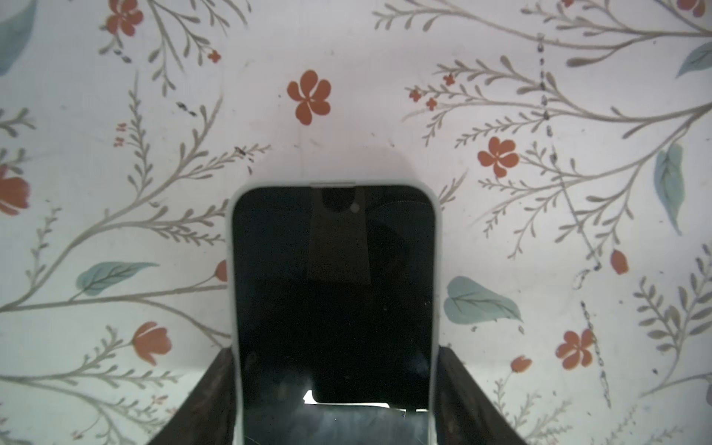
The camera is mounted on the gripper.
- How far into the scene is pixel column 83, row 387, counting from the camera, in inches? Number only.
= 4
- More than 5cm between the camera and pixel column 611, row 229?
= yes
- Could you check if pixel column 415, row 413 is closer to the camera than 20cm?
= yes
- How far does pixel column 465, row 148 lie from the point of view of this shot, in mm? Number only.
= 94
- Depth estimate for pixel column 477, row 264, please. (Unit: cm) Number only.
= 10
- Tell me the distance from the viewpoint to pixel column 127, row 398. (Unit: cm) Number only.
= 10
